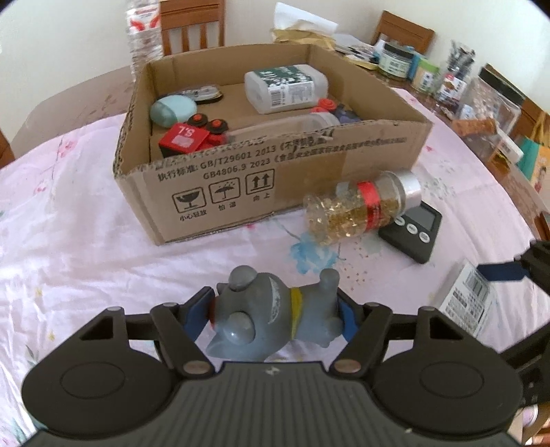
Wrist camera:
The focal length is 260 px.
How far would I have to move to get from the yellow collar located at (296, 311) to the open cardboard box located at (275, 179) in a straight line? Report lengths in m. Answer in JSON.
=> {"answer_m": 0.090}
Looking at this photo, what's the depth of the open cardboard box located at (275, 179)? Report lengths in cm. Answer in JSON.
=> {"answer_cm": 17.2}
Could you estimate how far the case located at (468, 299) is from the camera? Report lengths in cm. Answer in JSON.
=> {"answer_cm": 16.4}
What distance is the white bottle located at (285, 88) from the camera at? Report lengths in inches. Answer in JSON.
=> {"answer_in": 9.7}
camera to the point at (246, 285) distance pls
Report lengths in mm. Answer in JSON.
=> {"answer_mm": 126}
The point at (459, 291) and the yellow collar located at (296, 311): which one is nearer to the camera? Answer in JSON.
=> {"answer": "yellow collar located at (296, 311)"}
